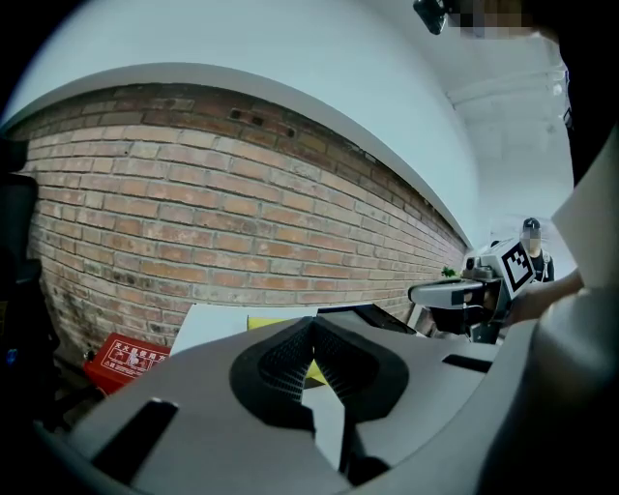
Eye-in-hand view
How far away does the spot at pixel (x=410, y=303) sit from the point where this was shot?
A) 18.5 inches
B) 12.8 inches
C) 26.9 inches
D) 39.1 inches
D

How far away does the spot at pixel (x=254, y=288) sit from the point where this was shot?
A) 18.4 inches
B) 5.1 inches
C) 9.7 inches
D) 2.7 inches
A

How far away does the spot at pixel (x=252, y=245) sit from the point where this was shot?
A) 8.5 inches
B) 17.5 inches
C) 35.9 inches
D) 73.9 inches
B

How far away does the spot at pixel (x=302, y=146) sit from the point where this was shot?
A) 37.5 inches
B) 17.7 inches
B

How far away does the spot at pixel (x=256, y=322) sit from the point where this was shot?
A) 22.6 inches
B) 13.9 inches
B

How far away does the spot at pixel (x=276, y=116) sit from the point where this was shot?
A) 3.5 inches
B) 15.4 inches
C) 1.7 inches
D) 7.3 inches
B

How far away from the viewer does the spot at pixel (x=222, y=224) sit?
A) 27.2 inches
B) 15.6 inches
B

